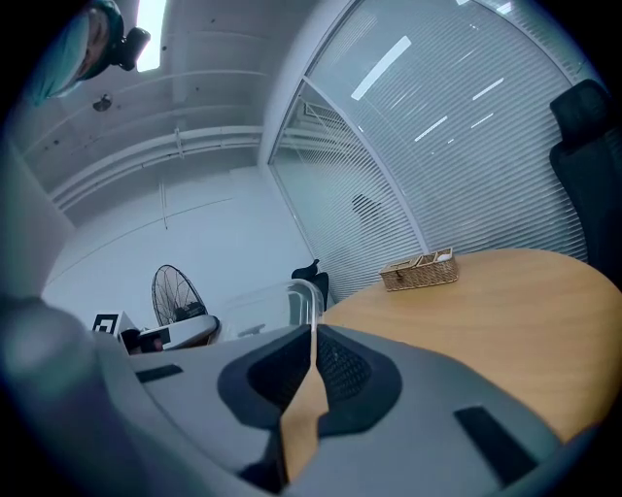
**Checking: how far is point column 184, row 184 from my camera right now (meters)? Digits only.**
1.511

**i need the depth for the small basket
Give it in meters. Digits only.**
0.499

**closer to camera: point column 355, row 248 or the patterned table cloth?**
No patterned table cloth in view.

